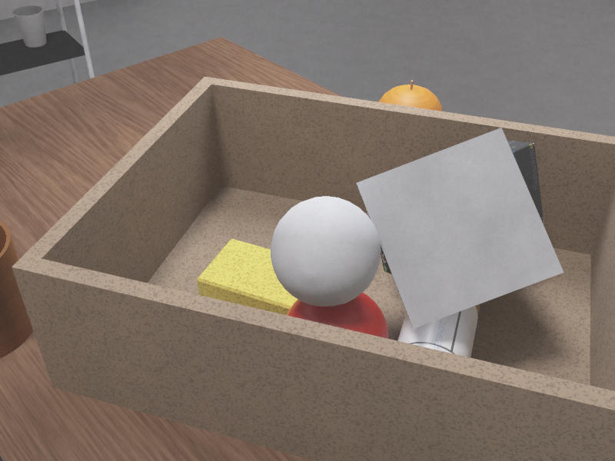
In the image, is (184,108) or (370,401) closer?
(370,401)

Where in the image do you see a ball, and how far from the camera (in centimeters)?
[325,251], 43.5 centimeters

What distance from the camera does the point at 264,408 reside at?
1.510 ft

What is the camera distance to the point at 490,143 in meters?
0.480

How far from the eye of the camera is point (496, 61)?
96.96 inches

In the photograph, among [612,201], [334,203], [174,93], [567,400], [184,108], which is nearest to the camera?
[567,400]

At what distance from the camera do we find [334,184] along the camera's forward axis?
692mm

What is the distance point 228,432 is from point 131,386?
0.252ft

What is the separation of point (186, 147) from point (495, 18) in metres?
2.438

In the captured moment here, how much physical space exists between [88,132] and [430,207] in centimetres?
50.9

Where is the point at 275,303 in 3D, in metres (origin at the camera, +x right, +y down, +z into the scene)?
(-0.026, 0.059, 0.558)

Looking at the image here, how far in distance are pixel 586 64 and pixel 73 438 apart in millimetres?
2373

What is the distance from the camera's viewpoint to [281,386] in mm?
441

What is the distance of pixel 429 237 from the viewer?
475mm

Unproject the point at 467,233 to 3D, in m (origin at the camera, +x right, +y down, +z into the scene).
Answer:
(0.109, 0.002, 0.473)

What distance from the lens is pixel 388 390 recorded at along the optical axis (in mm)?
411

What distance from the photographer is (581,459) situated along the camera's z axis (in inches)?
15.52

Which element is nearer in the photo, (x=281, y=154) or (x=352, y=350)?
(x=352, y=350)
